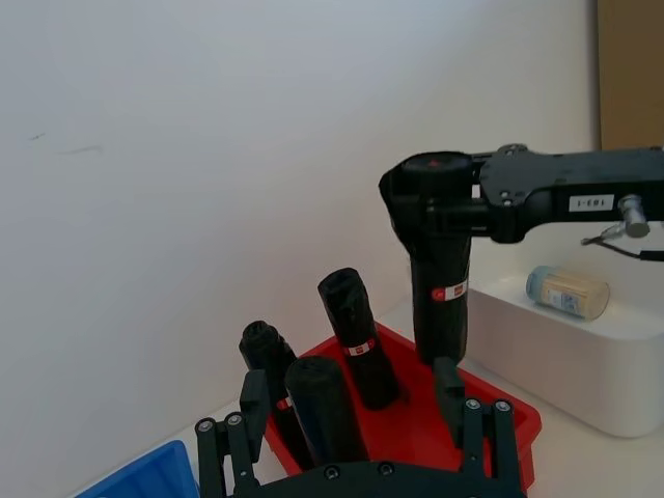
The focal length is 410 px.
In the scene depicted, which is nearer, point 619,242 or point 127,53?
point 127,53

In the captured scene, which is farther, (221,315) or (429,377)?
(221,315)

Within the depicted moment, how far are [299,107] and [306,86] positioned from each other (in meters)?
0.028

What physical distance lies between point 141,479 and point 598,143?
942 mm

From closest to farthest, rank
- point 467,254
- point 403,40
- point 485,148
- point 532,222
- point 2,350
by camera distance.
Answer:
1. point 532,222
2. point 467,254
3. point 2,350
4. point 403,40
5. point 485,148

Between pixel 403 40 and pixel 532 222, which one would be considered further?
pixel 403 40

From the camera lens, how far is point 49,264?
16.34 inches

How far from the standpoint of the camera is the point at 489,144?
68.2cm

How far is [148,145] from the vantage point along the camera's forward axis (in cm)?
44.2

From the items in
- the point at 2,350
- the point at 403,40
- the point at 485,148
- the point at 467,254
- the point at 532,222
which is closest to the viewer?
the point at 532,222

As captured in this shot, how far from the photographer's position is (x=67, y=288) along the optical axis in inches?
16.78

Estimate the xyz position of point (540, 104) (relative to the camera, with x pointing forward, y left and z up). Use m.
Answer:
(0.723, -0.367, 0.248)

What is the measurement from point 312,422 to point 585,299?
0.366m

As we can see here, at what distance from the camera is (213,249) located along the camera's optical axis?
19.47 inches

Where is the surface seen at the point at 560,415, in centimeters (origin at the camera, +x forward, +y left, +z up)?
(38.1, -21.3, -16.2)

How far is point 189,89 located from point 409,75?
308 mm

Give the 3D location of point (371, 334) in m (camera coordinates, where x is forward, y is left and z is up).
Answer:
(0.419, -0.039, -0.093)

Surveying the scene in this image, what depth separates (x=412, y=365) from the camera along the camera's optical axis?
0.430m

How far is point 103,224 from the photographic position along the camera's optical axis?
0.433m

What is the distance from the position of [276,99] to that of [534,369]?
412mm

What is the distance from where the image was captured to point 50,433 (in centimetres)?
44.1

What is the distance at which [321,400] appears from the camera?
0.273 meters

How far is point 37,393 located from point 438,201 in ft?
1.499
